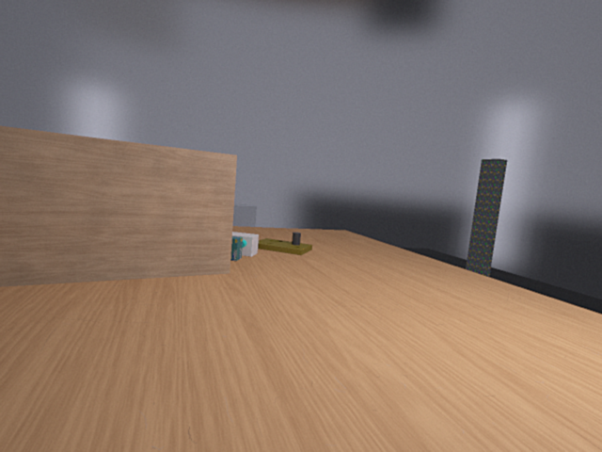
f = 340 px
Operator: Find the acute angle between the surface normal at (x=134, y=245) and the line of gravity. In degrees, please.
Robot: 90
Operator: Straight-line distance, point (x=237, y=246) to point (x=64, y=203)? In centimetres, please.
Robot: 34
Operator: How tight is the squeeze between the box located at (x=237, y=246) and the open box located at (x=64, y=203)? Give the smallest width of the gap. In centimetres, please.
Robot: 3
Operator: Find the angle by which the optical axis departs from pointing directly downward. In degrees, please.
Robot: 83
